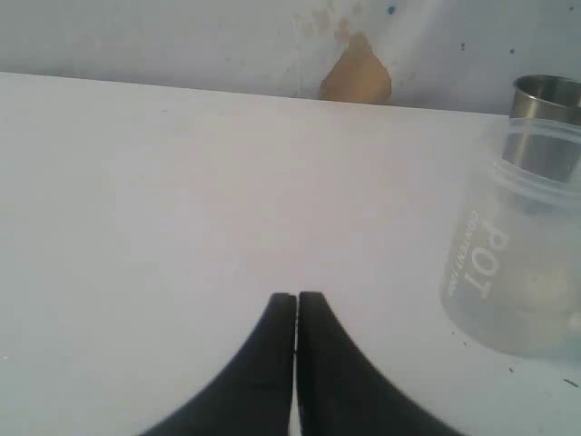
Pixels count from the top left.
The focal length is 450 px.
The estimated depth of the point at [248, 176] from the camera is 19.3 in.
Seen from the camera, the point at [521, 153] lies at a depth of 12.9 in.
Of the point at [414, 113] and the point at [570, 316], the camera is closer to the point at [570, 316].
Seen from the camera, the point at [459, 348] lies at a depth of 12.2 in.
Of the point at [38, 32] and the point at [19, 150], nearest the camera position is the point at [19, 150].
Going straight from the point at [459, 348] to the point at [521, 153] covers 5.7 in.
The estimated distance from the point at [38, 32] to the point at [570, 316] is 30.4 in.
